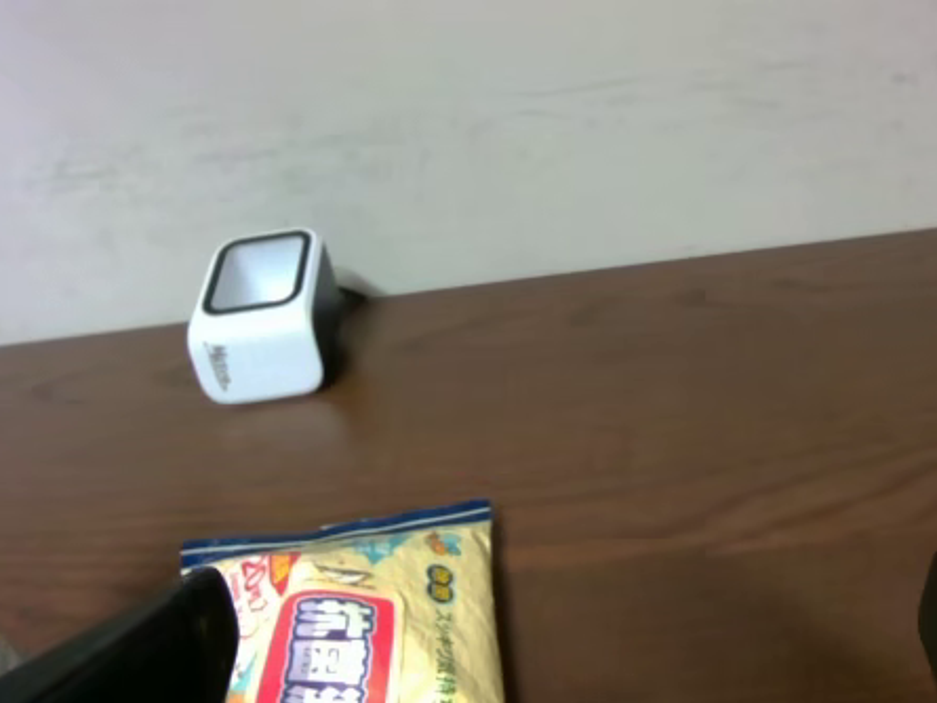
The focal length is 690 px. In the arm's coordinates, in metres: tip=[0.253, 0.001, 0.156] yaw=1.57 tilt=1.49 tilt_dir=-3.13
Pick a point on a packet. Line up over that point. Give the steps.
Packet: at (367, 666)
Going straight down, the gripper lands: below the image
Error right in the image ≈ -0.085 m
Error up in the image ≈ 0.089 m
Image right, in the arm's axes = (cos(yaw), sin(yaw)) = (cos(1.57), sin(1.57)) = (0.001, 1.000)
Image up, in the arm's axes = (-sin(yaw), cos(yaw)) = (-1.000, 0.001)
Move = error right × image right + error up × image up = -0.085 × (0.001, 1.000) + 0.089 × (-1.000, 0.001) = (-0.089, -0.085) m
Target = tip + move = (0.253, 0.001) + (-0.089, -0.085) = (0.164, -0.084) m
Length of the move = √((-0.089)² + (-0.085)²) = 0.123 m
Lined up before moving (within 0.02 m)? 0.123 ≥ 0.02, so no
